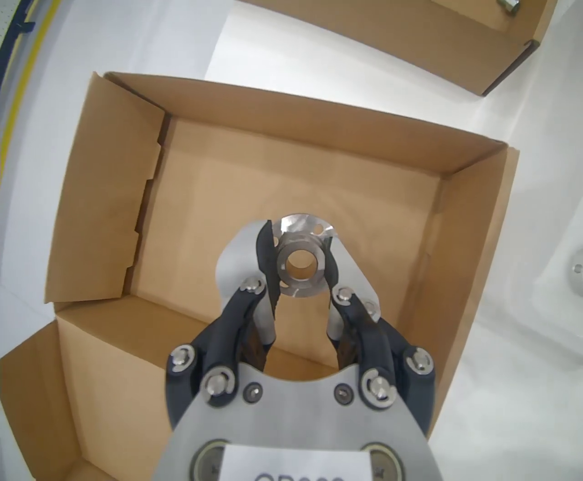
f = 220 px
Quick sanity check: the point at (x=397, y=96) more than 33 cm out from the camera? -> No
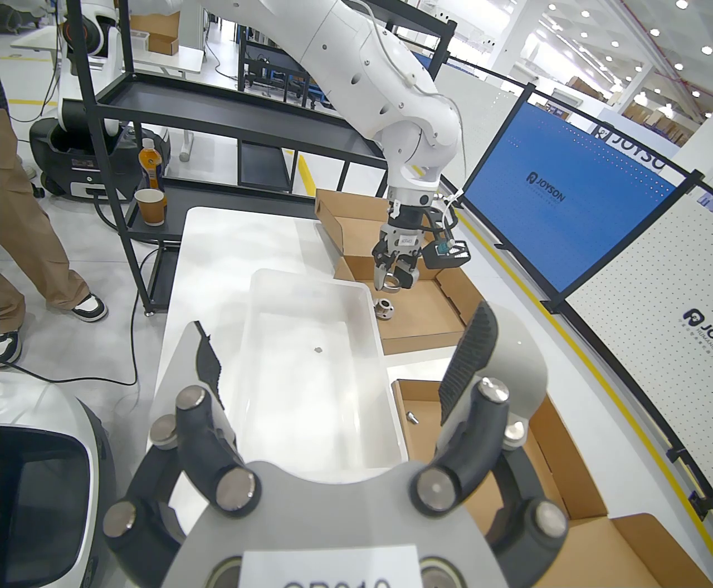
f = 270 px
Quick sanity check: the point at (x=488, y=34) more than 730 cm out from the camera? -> No
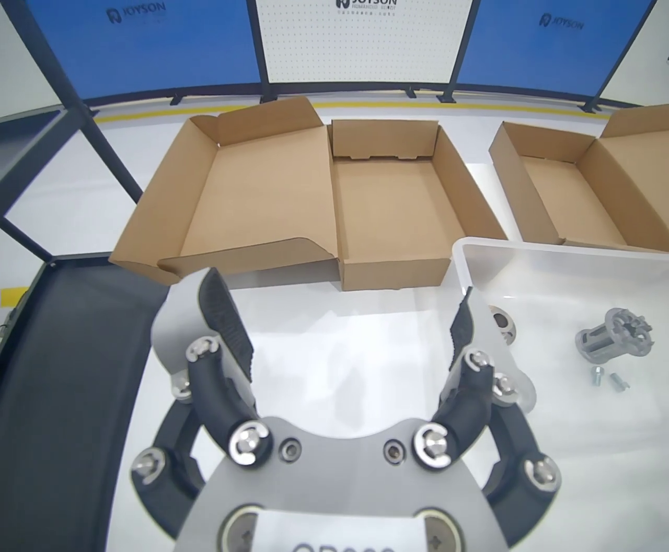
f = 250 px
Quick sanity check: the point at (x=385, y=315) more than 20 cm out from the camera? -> Yes
